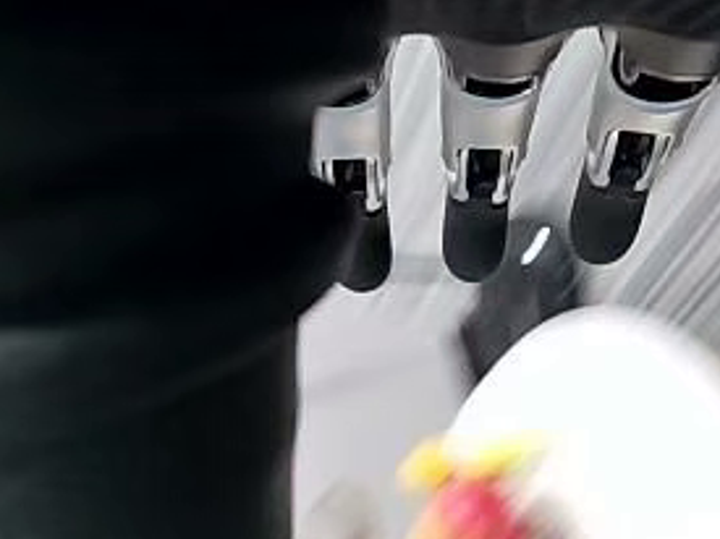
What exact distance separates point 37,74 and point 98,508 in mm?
34

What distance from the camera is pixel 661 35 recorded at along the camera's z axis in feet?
0.363

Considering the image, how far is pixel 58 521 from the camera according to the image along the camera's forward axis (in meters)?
0.064

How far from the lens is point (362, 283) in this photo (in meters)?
0.201

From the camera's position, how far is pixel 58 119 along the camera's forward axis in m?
0.054

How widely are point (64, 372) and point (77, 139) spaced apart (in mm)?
17

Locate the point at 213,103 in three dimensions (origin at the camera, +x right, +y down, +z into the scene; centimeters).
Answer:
(-1.1, -1.2, 6.1)

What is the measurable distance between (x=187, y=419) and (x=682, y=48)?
91 mm

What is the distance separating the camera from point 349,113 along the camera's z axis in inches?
5.81

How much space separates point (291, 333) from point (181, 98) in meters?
0.025

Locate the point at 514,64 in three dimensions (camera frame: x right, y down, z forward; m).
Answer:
(0.028, -0.036, 0.144)

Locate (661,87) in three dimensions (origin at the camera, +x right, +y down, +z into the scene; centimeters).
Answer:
(5.2, -3.1, 13.5)

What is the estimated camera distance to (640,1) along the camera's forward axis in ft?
0.324

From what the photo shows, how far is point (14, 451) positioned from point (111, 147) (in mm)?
24

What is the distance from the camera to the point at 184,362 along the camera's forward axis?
0.206ft

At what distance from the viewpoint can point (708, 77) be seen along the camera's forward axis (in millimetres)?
130

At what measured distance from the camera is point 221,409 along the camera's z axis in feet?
0.226
